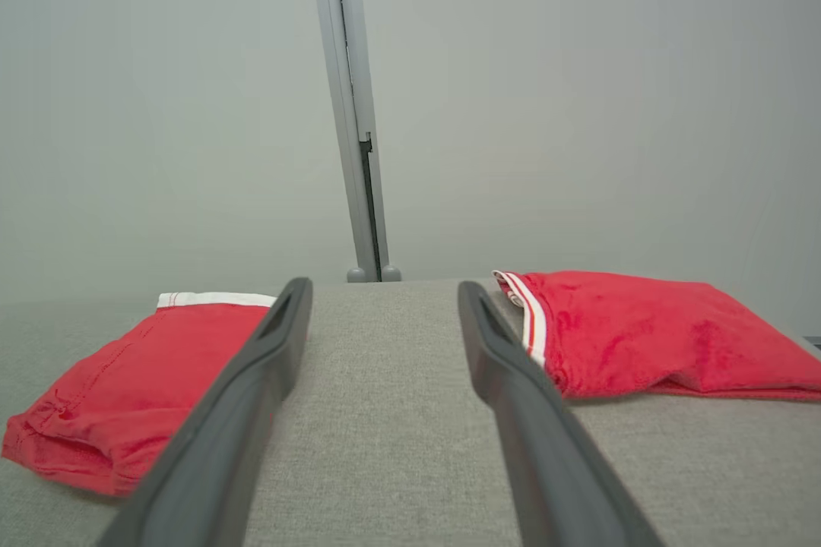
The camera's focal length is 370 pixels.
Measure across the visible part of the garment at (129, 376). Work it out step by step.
True size ≈ 16.0 cm
Edges: (52, 479), (193, 293)
Size in the image = sqrt((193 - 52)^2 + (479 - 293)^2) = 233 px
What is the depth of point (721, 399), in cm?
24.7
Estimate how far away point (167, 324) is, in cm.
29.6
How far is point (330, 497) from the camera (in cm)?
21.0
